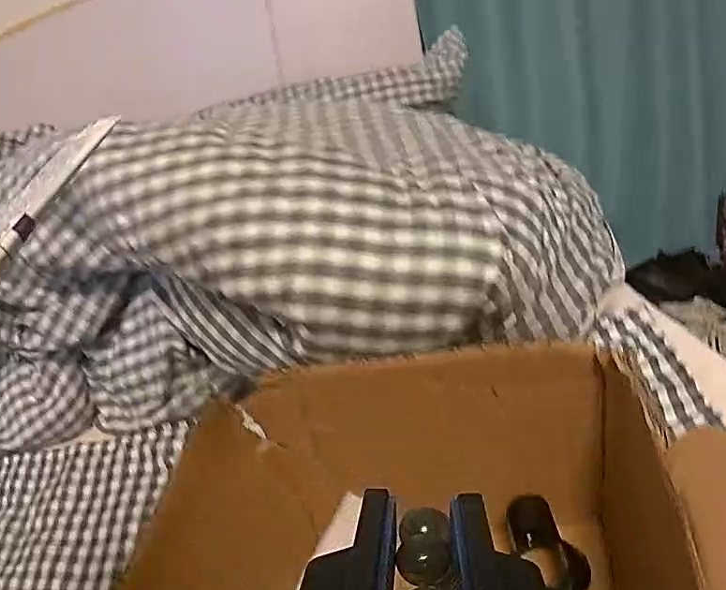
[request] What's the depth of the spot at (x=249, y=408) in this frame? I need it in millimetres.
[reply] 361 millimetres
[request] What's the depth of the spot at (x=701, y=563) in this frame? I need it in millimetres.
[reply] 164 millimetres
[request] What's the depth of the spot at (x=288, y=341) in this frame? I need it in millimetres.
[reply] 406 millimetres
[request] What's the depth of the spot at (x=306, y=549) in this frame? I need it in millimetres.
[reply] 381 millimetres
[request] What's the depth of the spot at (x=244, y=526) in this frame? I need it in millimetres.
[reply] 329 millimetres
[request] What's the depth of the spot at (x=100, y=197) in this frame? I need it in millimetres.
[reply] 430 millimetres
